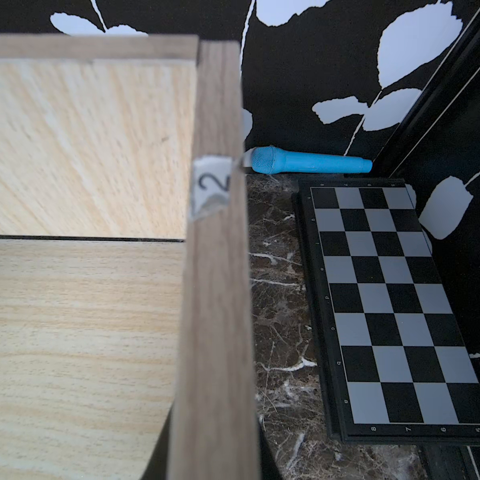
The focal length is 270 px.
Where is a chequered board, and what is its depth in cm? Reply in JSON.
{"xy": [389, 299], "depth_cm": 36.9}
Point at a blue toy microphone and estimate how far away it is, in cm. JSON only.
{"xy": [305, 161], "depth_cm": 49.7}
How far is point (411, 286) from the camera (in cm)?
37.6
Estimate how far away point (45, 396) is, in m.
0.143
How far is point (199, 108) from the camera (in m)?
0.074
